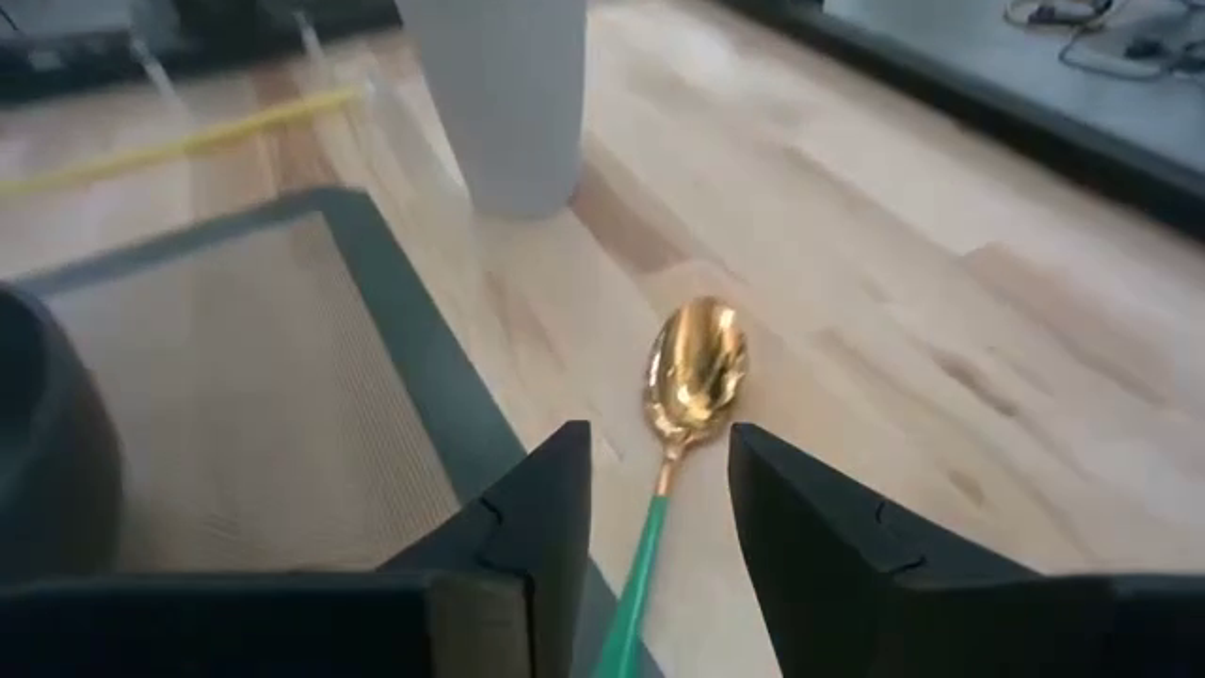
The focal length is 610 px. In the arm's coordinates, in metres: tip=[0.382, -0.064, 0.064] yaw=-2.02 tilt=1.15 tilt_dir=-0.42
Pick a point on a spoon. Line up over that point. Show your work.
Spoon: pixel (691, 379)
Spot straight below the gripper: (660, 612)
Error right in the picture ≈ 0.016 m
Error up in the picture ≈ 0.073 m
Picture right, in the arm's axes = (cos(yaw), sin(yaw)) = (cos(-2.02), sin(-2.02)) = (-0.434, -0.901)
Picture up, in the arm's axes = (-sin(yaw), cos(yaw)) = (0.901, -0.434)
Move = error right × picture right + error up × picture up = 0.016 × (-0.434, -0.901) + 0.073 × (0.901, -0.434) = (0.059, -0.046) m
Target = tip + move = (0.382, -0.064) + (0.059, -0.046) = (0.441, -0.110) m
Length of the move = √(0.059² + (-0.046)²) = 0.075 m
Lined up before moving (within 0.02 m)? 0.075 ≥ 0.02, so no
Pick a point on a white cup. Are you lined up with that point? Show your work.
White cup: pixel (499, 85)
Spot straight below the gripper: (660, 612)
Error right in the picture ≈ -0.052 m
Error up in the picture ≈ 0.176 m
Picture right, in the arm's axes = (cos(yaw), sin(yaw)) = (cos(-2.02), sin(-2.02)) = (-0.434, -0.901)
Picture up, in the arm's axes = (-sin(yaw), cos(yaw)) = (0.901, -0.434)
Move = error right × picture right + error up × picture up = -0.052 × (-0.434, -0.901) + 0.176 × (0.901, -0.434) = (0.181, -0.030) m
Target = tip + move = (0.382, -0.064) + (0.181, -0.030) = (0.563, -0.094) m
Length of the move = √(0.181² + (-0.030)²) = 0.183 m
Lined up (within 0.02 m)? 0.183 ≥ 0.02, so no
